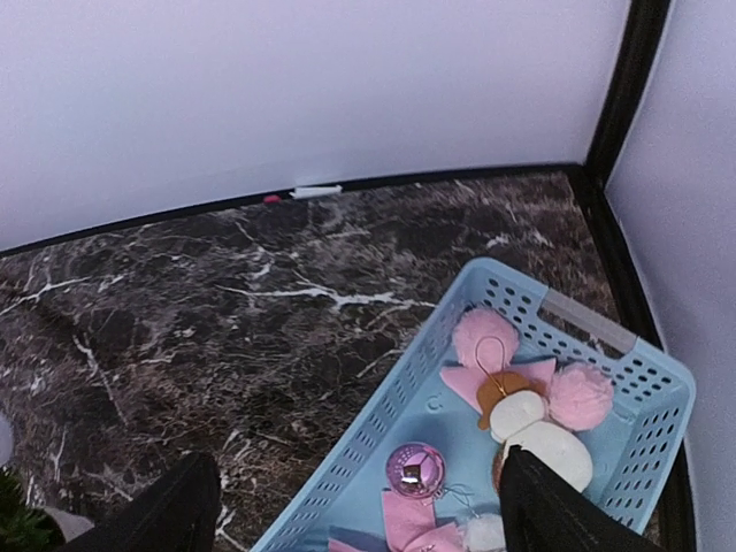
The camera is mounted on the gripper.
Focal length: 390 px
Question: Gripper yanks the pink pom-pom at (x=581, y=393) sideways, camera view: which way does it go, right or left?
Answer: left

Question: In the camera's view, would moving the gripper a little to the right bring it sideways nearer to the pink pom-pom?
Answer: yes

